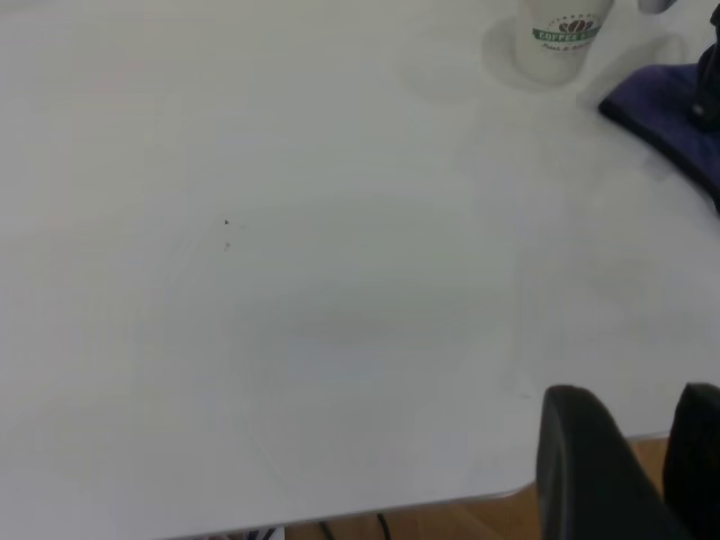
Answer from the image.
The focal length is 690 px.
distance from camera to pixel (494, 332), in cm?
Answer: 51.0 cm.
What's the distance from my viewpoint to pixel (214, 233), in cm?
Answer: The depth is 55.6 cm.
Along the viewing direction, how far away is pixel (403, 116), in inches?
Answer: The camera is 23.7 in from pixel (403, 116).
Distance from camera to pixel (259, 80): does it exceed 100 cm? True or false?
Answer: False.
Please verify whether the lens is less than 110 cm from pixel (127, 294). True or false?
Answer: True.
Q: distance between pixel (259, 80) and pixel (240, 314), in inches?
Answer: ~9.1 in
